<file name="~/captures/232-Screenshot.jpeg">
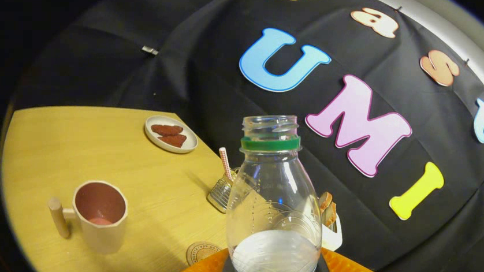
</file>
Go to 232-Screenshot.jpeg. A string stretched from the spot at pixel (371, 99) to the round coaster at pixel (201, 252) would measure 75.4 centimeters.
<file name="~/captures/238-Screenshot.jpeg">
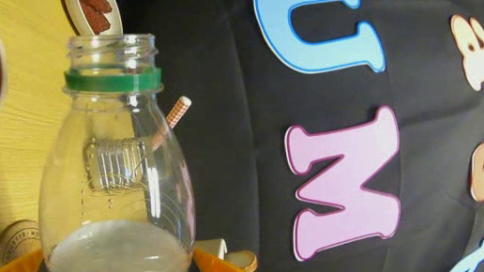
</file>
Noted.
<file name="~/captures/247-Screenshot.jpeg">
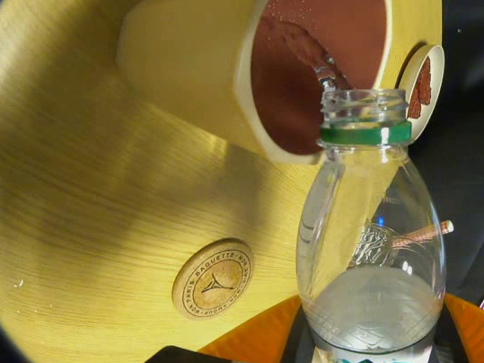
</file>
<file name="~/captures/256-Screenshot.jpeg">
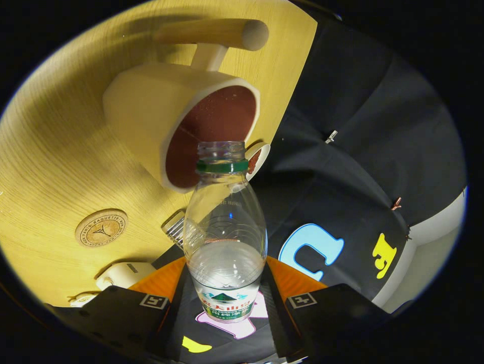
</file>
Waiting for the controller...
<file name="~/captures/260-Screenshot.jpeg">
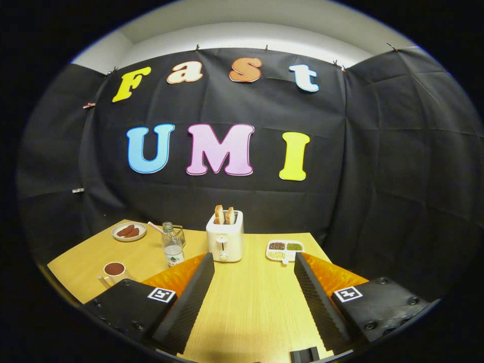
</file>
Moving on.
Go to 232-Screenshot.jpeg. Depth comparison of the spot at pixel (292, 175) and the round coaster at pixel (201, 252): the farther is the round coaster at pixel (201, 252).
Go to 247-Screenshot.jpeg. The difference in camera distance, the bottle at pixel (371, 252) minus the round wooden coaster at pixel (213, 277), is -16.7 centimeters.
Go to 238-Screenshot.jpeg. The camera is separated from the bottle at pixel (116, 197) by 8.4 centimeters.
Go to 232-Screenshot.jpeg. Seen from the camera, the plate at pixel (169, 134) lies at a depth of 66.7 centimeters.
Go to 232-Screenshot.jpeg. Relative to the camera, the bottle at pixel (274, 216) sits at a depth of 8.1 centimeters.
